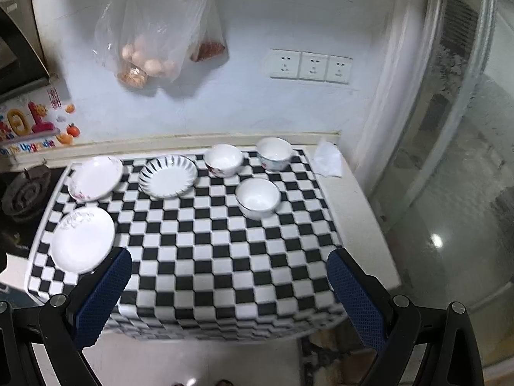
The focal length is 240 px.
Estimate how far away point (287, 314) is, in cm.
42.9
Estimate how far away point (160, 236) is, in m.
0.56
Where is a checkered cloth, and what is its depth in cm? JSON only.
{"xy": [215, 273], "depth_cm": 49.7}
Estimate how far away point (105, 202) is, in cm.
63.8
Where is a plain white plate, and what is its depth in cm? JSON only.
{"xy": [83, 236], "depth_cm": 54.7}
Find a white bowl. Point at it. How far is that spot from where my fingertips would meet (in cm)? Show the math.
Where the fingertips would meet: pixel (230, 246), depth ≈ 12.9 cm
White bowl: pixel (259, 196), depth ≈ 59.0 cm
Ahead = object depth − fingertip depth = 59.0 − 12.9 = 46.1 cm
Right of the fingertips ≈ 7.7 cm
Down from the fingertips ≈ 0.2 cm
Total distance = √(ahead² + right² + down²) = √(46.1² + 7.7² + 0.2²) = 46.7 cm
